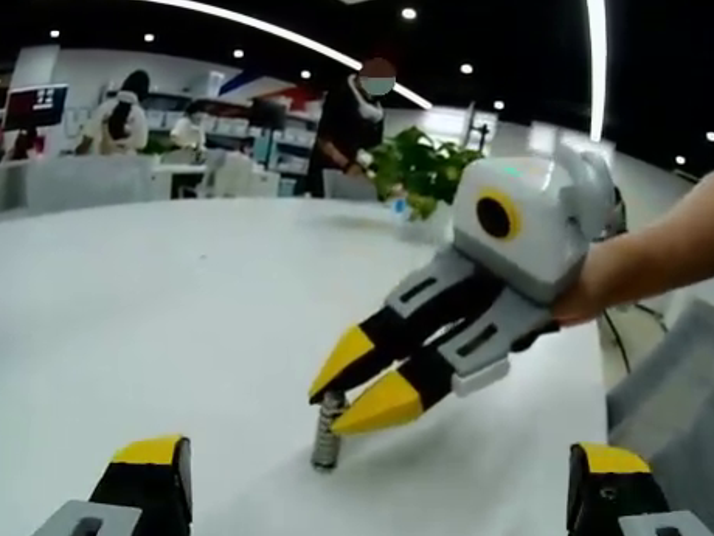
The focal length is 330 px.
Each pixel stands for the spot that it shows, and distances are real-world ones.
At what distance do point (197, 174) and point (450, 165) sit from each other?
2548 millimetres

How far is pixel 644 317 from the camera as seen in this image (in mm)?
3213

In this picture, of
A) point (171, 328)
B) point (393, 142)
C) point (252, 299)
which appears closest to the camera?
point (171, 328)

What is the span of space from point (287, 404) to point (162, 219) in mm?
697

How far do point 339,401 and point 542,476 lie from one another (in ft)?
0.538

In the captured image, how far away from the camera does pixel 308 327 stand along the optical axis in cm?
35.1

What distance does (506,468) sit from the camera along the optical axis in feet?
0.609

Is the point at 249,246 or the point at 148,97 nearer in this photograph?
the point at 249,246

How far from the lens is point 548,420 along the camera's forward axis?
24.0 centimetres

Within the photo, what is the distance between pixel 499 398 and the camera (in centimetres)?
26.9

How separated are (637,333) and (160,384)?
4053 millimetres

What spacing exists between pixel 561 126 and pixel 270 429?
16.711ft

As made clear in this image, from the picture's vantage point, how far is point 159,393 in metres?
0.203

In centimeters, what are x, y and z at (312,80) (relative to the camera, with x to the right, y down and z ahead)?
(-81.0, -317.6, 489.0)

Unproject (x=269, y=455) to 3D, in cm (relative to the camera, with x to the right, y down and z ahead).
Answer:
(-5.8, 11.6, 17.7)

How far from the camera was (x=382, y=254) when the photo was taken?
72.2 centimetres

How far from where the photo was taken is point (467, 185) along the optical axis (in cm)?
16.7

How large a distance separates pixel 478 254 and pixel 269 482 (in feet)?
0.610

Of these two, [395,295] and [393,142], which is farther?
[393,142]

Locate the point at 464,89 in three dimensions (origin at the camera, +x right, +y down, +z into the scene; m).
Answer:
(1.578, -2.789, 4.340)

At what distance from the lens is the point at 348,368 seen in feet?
0.566

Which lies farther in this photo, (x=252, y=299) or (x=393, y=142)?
(x=393, y=142)

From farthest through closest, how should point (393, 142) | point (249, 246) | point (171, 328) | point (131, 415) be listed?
point (393, 142) → point (249, 246) → point (171, 328) → point (131, 415)
